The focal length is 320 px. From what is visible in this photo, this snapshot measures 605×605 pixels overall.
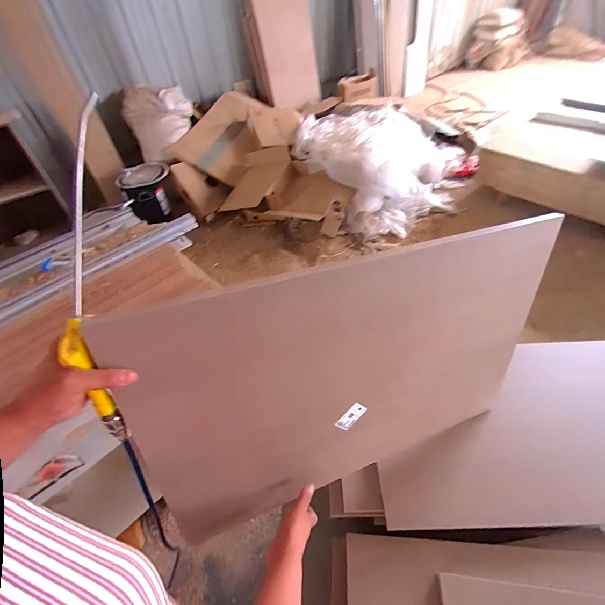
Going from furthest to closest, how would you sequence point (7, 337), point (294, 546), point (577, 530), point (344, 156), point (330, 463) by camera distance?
point (344, 156), point (7, 337), point (577, 530), point (330, 463), point (294, 546)

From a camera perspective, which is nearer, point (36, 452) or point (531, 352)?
point (36, 452)

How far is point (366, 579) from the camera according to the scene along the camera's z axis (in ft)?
2.32

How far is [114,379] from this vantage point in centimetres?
37.4

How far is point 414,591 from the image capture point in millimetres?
673

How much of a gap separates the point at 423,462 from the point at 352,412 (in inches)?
13.32

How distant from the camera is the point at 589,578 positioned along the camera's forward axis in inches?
26.17

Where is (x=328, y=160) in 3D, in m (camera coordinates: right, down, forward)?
(0.206, -1.123, 2.499)

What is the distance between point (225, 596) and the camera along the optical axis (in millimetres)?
1130

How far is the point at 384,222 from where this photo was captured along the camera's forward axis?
259.7 centimetres

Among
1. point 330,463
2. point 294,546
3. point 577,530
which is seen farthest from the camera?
point 577,530

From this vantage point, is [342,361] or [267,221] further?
[267,221]

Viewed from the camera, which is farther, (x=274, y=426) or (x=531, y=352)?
(x=531, y=352)

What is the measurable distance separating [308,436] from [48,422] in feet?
1.33

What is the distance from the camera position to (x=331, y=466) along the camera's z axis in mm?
669

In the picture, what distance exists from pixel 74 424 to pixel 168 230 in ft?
2.21

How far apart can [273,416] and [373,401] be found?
0.705ft

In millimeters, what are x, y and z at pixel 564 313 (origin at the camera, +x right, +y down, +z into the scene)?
(1527, 64, 1841)

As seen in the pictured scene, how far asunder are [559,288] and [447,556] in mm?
1865

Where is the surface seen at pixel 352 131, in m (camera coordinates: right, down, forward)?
(0.396, -1.365, 2.522)

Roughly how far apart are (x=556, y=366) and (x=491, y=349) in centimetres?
48.5

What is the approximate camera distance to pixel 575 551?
70.8 cm

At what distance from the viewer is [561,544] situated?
28.29 inches
